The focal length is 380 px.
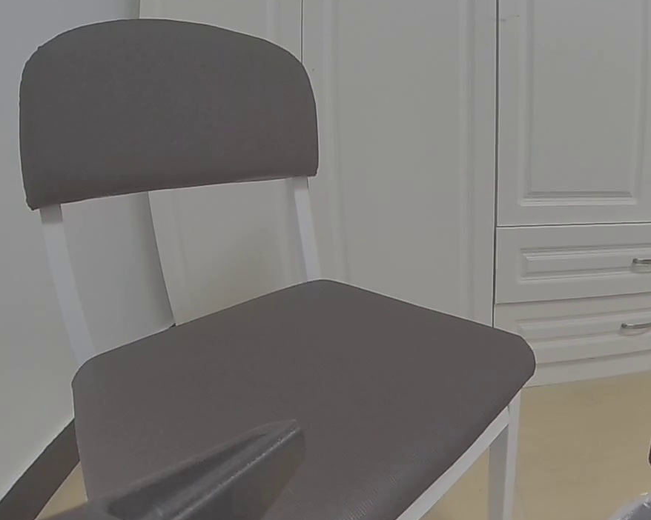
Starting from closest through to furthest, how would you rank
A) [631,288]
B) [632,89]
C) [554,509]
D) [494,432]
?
[494,432], [554,509], [632,89], [631,288]

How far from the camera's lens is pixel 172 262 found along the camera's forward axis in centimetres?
95.2

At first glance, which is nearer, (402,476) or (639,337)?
(402,476)

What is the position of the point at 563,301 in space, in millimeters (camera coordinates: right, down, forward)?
(544, 107, 781)

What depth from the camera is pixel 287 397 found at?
32.5 centimetres

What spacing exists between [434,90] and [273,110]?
35.9cm

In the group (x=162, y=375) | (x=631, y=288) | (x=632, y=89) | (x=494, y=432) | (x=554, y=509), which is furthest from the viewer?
(x=631, y=288)

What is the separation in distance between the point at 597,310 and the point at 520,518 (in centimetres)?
52.4

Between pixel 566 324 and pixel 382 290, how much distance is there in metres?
0.46

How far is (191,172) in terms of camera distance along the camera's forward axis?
47.9cm

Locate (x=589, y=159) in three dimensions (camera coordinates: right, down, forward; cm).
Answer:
(54.8, -21.9, 66.9)

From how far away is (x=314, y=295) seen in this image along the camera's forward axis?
53.2cm

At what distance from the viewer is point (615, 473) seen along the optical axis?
0.55 m

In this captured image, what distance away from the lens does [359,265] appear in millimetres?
863

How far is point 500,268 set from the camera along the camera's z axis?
78.5 cm

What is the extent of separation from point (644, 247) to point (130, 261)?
4.443 ft

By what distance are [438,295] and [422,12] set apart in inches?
23.97

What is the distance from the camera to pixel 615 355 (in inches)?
31.36

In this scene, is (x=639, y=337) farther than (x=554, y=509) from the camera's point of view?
Yes

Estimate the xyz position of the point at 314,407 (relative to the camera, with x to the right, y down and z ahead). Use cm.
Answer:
(-1.3, 11.7, 30.8)

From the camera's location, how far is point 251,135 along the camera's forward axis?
51.6 cm

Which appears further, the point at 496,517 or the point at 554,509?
the point at 554,509

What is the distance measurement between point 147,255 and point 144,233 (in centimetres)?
6.5
